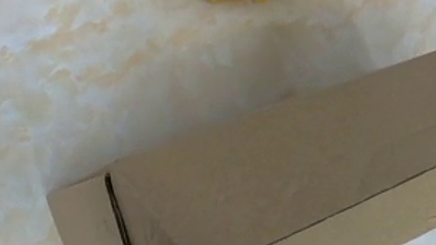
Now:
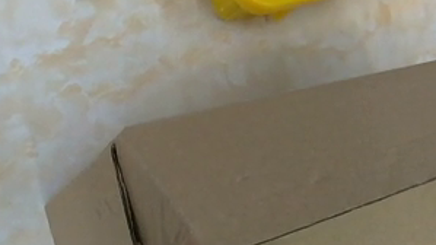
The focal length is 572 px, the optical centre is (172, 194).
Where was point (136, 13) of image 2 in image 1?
out of view
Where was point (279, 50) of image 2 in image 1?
[265, 29]
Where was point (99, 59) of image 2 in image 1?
[87, 43]
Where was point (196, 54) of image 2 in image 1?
[182, 36]
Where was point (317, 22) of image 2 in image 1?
[303, 0]
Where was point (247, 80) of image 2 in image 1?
[233, 60]
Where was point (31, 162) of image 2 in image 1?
[23, 146]
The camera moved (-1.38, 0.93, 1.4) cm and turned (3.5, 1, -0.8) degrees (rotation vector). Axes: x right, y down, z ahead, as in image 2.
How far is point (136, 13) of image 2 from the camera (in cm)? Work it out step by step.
In image 1: out of view, so can't triangulate
Depth: about 36.3 cm
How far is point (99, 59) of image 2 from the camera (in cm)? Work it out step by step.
In image 1: (87, 43)
Lens distortion: small
Corrected for the turn = (87, 43) rotated by (-3.5, -1, 0.8) degrees = (80, 78)
Disparity in x = 80 - 99 = -19 px
Pixels from centre = 80 - 172 = -92 px
Depth = (focal length * move right - pixels from centre * move ahead) / disparity = (572 * (-1.38) - (-92) * 1.4) / (-19) = (-789.36 - (-128.8)) / (-19) = -660.56 / (-19) = 34.8 cm
